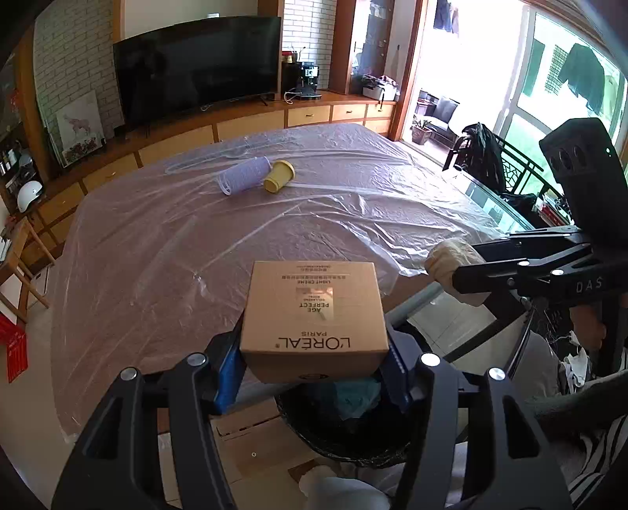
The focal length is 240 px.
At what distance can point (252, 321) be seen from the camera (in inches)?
3.49

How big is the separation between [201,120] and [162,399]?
71.38 inches

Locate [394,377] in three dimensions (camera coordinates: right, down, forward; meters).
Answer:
(0.030, 0.044, 0.076)

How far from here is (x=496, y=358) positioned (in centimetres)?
92.2

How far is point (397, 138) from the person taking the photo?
8.202 feet

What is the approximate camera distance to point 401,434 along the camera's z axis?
262mm

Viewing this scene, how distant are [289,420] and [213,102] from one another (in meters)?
1.966

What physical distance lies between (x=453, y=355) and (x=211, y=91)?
221.1 cm

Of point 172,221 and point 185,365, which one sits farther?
point 172,221

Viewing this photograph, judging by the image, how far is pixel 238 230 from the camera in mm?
276

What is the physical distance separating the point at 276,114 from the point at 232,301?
1.833 metres

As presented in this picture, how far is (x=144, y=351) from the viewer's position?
6.68 inches

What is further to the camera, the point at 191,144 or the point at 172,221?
the point at 191,144

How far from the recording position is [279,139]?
1.490ft

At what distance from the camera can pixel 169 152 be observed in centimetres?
133.8

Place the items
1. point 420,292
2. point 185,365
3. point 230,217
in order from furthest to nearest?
point 230,217, point 420,292, point 185,365

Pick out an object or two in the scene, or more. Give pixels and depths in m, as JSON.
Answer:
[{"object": "table", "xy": [216, 242], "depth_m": 0.261}, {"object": "lilac ribbed roller", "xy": [243, 179], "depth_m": 0.306}, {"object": "yellow cup", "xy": [278, 181], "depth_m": 0.318}, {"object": "black-lined trash bin", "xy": [345, 423], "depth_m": 0.311}]

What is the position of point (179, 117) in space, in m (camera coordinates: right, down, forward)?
(-1.011, -1.071, 1.422)
